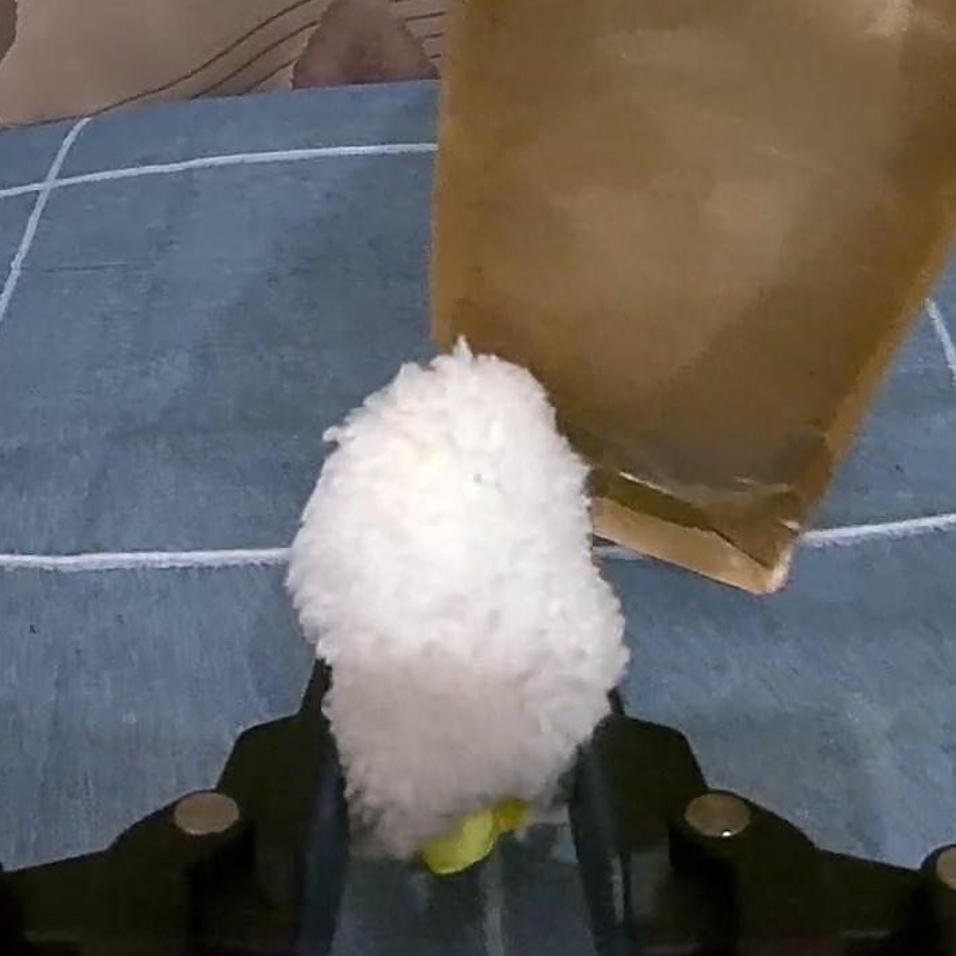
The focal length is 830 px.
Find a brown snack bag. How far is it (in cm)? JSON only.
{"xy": [741, 61], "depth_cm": 7.8}
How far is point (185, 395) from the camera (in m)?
0.183
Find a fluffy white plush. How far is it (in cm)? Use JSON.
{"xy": [454, 600], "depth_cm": 9.1}
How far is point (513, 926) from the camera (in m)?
0.120
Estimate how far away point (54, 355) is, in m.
0.191
